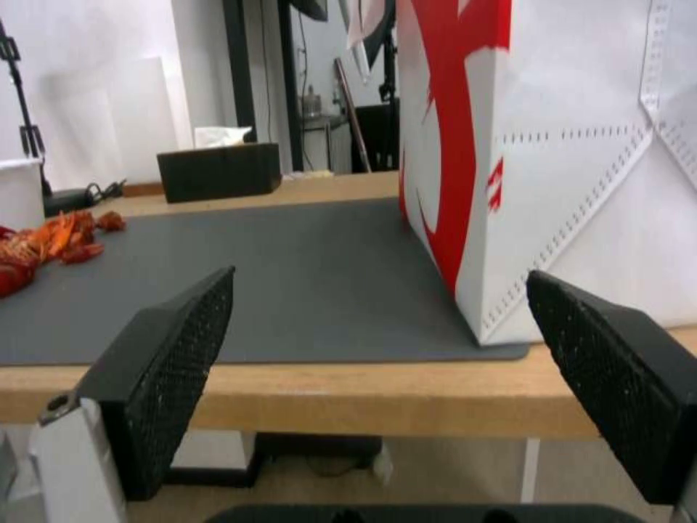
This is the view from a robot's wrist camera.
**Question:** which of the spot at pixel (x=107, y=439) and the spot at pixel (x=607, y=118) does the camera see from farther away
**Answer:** The spot at pixel (x=607, y=118).

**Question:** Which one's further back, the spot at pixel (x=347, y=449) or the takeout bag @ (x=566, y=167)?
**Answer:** The spot at pixel (x=347, y=449).

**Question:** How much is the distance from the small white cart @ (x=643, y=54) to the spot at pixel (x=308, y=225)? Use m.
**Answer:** I can't tell, because I don't see any small white cart.

